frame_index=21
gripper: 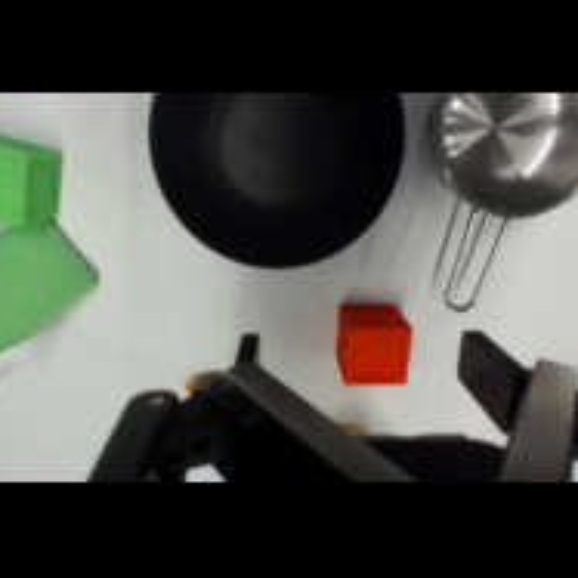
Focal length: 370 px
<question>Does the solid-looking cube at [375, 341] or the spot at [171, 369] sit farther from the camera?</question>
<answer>the spot at [171, 369]</answer>
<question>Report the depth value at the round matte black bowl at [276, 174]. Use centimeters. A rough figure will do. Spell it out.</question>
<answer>thirty-two centimetres</answer>
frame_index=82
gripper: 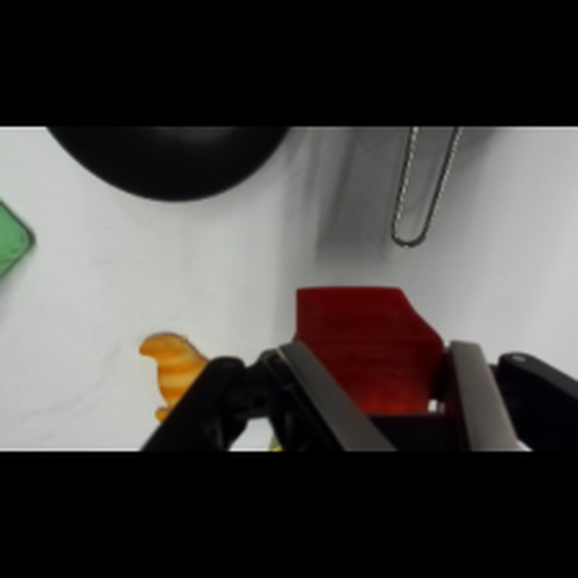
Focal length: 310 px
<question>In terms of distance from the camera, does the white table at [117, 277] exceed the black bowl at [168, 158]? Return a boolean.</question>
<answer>true</answer>
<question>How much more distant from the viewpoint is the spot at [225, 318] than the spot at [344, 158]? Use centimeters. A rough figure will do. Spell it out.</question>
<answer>five centimetres</answer>
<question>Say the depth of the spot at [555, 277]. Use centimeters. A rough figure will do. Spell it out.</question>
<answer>twenty-seven centimetres</answer>
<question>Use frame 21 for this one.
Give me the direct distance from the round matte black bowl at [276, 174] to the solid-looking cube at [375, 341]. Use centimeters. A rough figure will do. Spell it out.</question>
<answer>seventeen centimetres</answer>
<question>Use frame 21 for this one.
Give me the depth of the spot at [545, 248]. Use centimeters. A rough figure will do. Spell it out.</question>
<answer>thirty-five centimetres</answer>
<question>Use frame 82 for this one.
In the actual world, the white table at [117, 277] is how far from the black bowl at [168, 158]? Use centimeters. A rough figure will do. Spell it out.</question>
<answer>thirteen centimetres</answer>
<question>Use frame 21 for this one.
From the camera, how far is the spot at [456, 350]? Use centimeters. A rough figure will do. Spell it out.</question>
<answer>thirty-eight centimetres</answer>
